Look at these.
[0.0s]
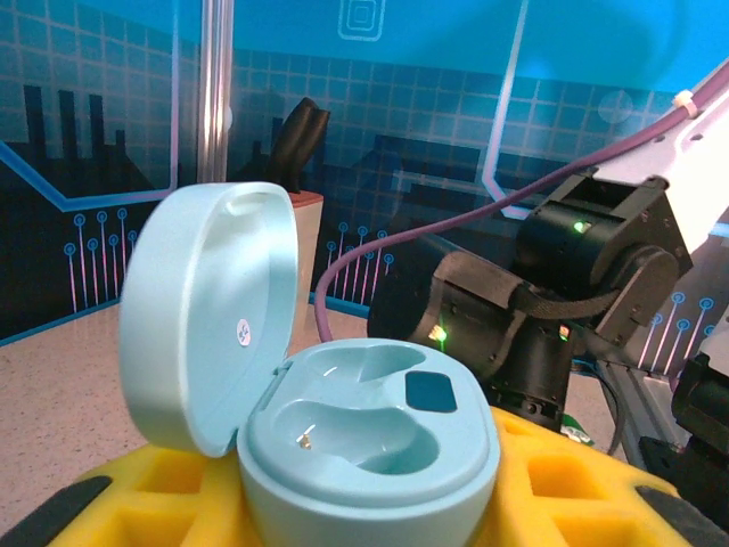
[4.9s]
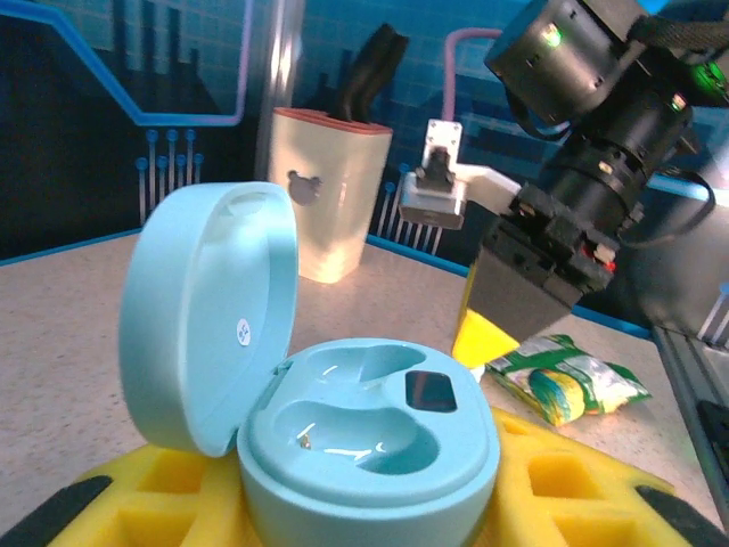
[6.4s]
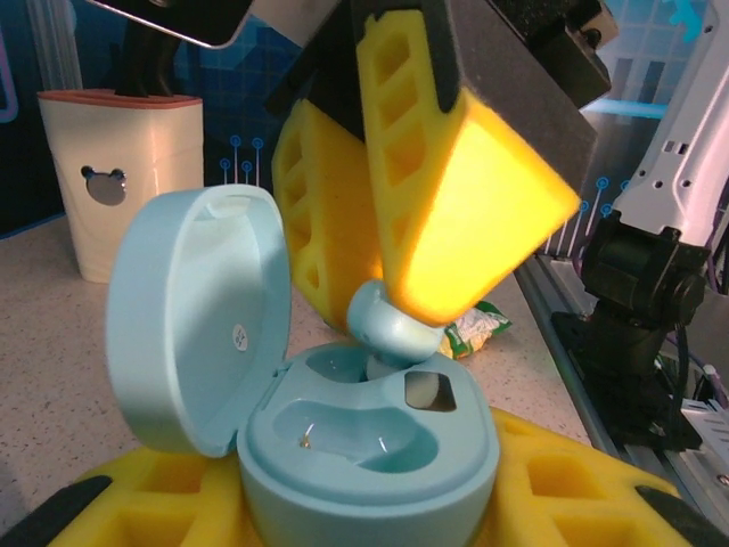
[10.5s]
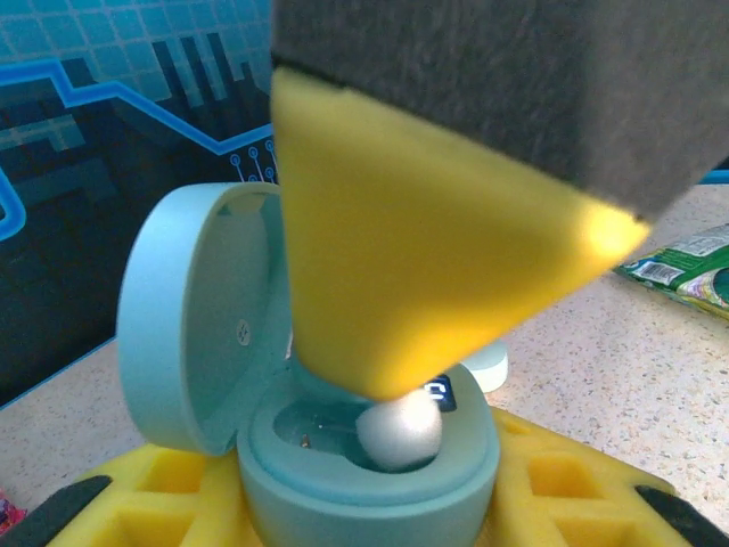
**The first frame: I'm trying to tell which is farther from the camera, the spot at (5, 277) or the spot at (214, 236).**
the spot at (5, 277)

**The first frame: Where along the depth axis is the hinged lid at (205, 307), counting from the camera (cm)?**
6.9cm

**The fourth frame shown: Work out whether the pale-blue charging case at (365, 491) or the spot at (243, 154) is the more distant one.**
the spot at (243, 154)

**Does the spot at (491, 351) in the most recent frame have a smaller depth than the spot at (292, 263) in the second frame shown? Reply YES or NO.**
NO

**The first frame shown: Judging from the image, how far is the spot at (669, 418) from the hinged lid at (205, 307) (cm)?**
66.7cm

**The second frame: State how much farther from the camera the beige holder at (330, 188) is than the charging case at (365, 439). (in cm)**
46.8cm

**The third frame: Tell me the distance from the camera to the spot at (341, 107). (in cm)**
12.3cm

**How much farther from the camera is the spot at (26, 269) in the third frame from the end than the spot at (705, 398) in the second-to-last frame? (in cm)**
6.4cm

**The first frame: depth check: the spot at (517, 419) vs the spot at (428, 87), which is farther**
the spot at (428, 87)

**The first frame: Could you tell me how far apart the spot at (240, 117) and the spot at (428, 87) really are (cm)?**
34.6cm

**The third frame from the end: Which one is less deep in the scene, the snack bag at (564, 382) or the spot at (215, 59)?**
the snack bag at (564, 382)

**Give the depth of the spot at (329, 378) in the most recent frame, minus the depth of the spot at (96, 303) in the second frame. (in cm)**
-38.5cm

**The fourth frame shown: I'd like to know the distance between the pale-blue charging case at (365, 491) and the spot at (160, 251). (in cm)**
3.6cm

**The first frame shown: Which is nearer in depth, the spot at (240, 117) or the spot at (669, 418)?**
the spot at (669, 418)

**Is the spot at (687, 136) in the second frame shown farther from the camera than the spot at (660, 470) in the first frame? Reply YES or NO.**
NO

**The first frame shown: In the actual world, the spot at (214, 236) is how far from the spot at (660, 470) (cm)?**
54.3cm

